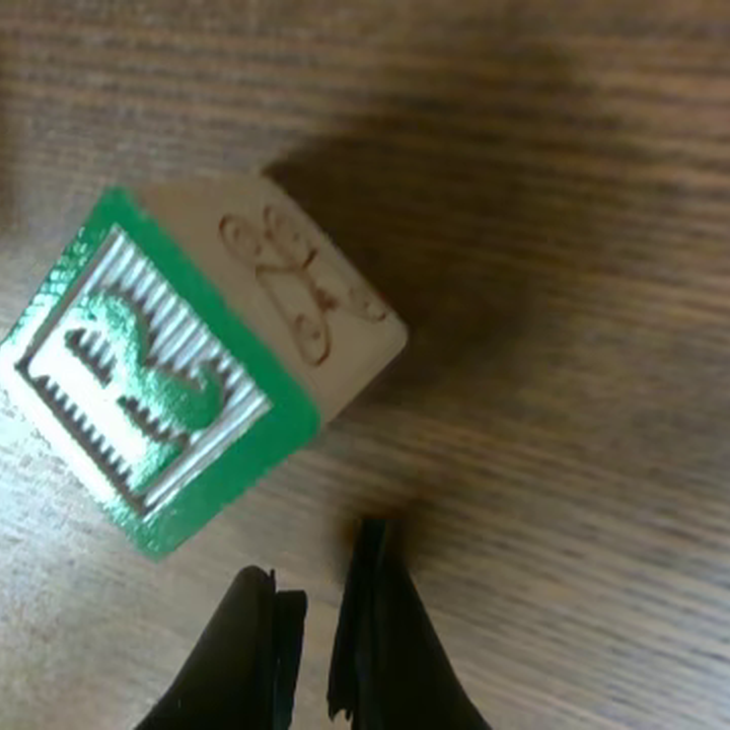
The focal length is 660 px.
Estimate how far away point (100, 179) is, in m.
0.097
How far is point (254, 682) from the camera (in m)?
0.062
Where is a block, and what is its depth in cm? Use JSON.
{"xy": [203, 333], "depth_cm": 6.1}
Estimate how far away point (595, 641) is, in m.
0.087
